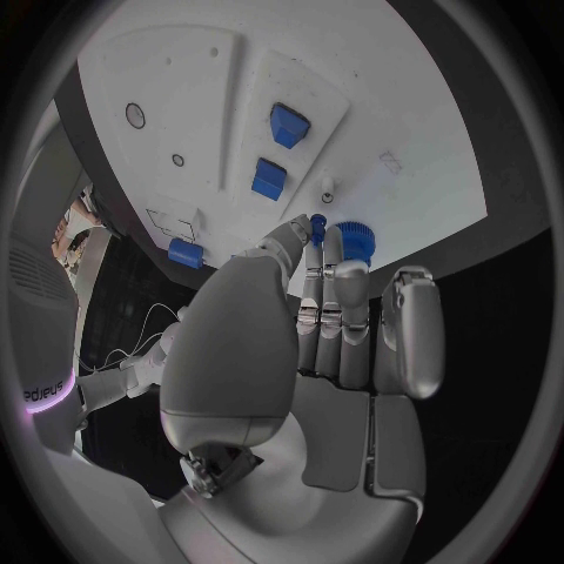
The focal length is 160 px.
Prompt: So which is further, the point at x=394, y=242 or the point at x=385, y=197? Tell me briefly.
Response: The point at x=394, y=242 is further away.

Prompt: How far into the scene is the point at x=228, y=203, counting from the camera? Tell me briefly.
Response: 6.2 in from the camera.

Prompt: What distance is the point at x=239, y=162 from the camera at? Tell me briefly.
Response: 4.1 in.

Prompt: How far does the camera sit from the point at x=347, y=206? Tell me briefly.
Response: Approximately 5.3 in.

